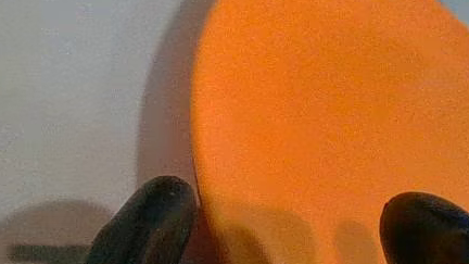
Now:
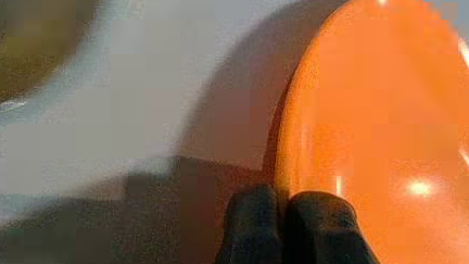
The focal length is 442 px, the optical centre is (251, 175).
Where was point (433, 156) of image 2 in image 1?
out of view
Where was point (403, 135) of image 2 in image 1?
out of view
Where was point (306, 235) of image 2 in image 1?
on the gripper
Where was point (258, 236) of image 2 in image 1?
on the gripper
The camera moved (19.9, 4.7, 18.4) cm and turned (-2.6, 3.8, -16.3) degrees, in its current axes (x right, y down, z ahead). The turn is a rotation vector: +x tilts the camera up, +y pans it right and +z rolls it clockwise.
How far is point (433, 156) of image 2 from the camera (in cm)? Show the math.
In image 1: out of view, so can't triangulate
Depth by eye ≈ 19.3 cm
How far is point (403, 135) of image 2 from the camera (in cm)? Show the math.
In image 1: out of view, so can't triangulate
Depth by eye ≈ 18.0 cm
